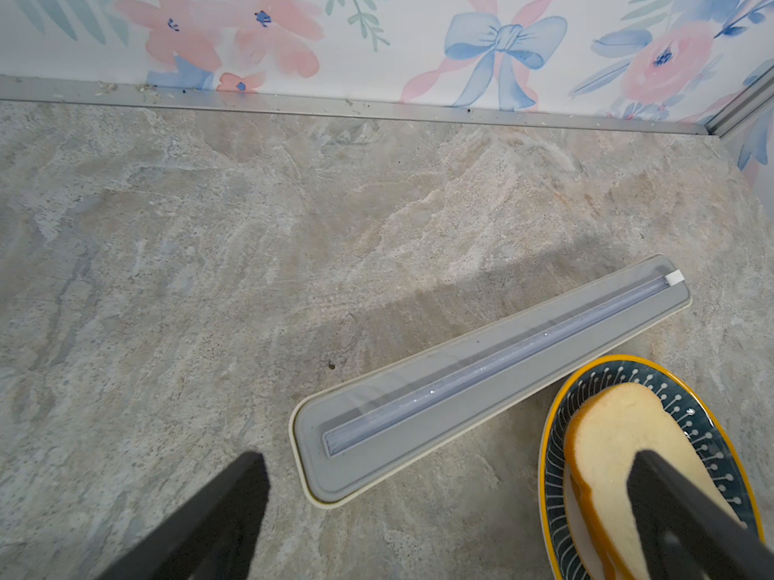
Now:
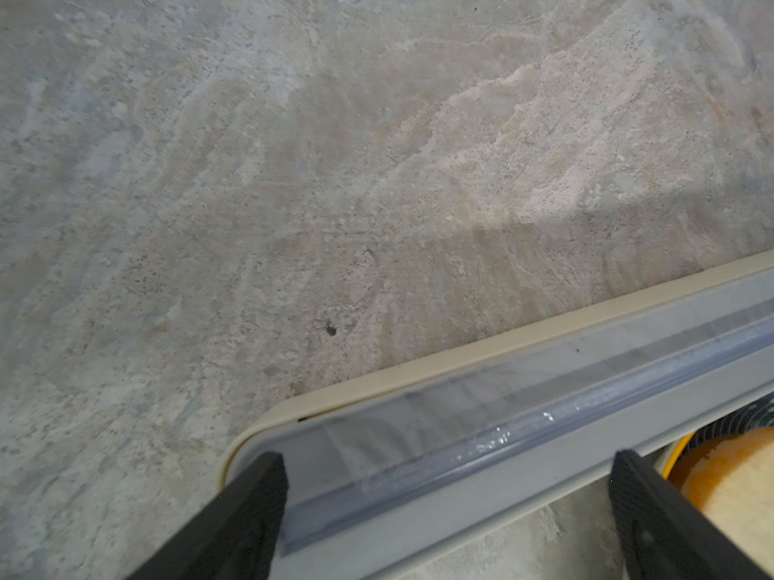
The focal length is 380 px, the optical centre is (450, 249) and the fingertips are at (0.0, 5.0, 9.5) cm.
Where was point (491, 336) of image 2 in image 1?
[432, 348]
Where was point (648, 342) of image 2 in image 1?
[518, 333]
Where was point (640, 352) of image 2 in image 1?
[514, 339]
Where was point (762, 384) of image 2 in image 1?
[591, 350]
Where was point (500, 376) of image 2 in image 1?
[437, 359]
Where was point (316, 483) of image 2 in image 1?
[342, 418]
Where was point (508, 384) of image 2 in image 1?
[442, 362]
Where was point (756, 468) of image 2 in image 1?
[605, 405]
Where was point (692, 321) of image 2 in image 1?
[542, 319]
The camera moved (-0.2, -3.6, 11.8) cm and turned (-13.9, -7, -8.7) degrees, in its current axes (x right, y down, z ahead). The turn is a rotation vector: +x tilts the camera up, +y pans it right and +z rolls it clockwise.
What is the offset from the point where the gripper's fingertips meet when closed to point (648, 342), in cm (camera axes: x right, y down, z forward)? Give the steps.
In image 1: (518, 333)
Lens distortion: small
Corrected for the turn = (518, 333) rotated by (13.9, 7, 8.7) degrees = (558, 254)
Parallax in x = 558 - 648 = -90 px
Pixels from centre = 558 - 450 = 108 px
Depth = (focal length * move right - pixels from centre * move ahead) / parallax = (380 * (-0.2) - 108 * 11.8) / (-90) = (-76 - 1274.4) / (-90) = -1350.4 / (-90) = 15.0 cm
Right of the camera ≈ 7.8 cm
Down from the camera ≈ 3.4 cm
From the fingertips = (right, down, depth) - fingertips = (7.8, 3.4, 15.0) - (0.0, 5.0, 9.5) = (7.8, -1.6, 5.5) cm
Is that point where the fingertips would close? no
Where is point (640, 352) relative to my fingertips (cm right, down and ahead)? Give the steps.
In image 1: (514, 339)
Lens distortion: small
Corrected for the turn = (514, 339) rotated by (13.9, 7, 8.7) degrees = (553, 259)
Parallax in y = 259 - 352 = -93 px
Pixels from centre = 259 - 249 = 10 px
Depth = (focal length * move down - pixels from centre * move ahead) / parallax = (380 * (-3.6) - 10 * 11.8) / (-93) = (-1368 - 118) / (-93) = -1486 / (-93) = 16.0 cm
Right of the camera ≈ 8.0 cm
Down from the camera ≈ 4.1 cm
From the fingertips = (right, down, depth) - fingertips = (8.0, 4.1, 16.0) - (0.0, 5.0, 9.5) = (8.0, -0.9, 6.5) cm
Is that point where the fingertips would close? no
